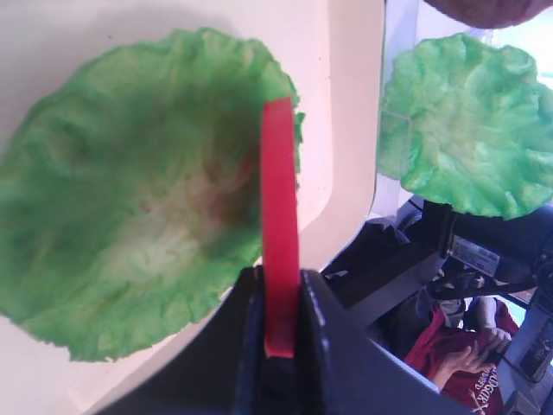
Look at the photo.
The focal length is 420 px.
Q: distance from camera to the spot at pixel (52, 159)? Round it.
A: 11 cm
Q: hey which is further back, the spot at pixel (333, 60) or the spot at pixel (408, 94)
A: the spot at pixel (408, 94)
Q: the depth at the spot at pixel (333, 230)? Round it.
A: 27 cm
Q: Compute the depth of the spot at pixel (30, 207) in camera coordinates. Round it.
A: 11 cm
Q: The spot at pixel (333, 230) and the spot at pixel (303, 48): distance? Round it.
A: 11 cm
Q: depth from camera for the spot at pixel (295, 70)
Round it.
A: 21 cm
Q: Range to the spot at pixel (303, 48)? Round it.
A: 21 cm
